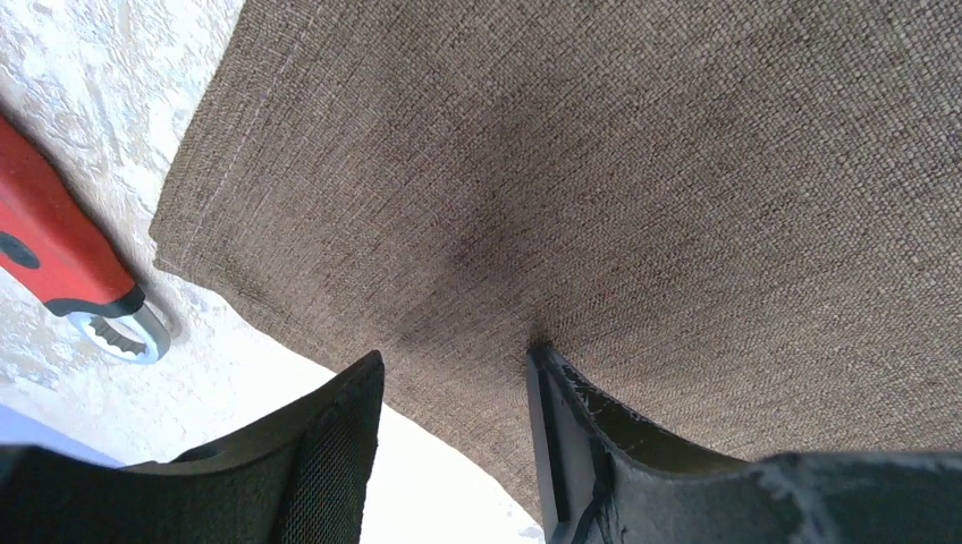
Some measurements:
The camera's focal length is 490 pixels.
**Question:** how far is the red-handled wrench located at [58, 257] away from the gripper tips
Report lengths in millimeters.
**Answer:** 123 millimeters.

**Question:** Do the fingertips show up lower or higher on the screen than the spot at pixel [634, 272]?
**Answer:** Lower.

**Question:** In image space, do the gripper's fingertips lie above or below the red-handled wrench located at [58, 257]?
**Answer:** Below.

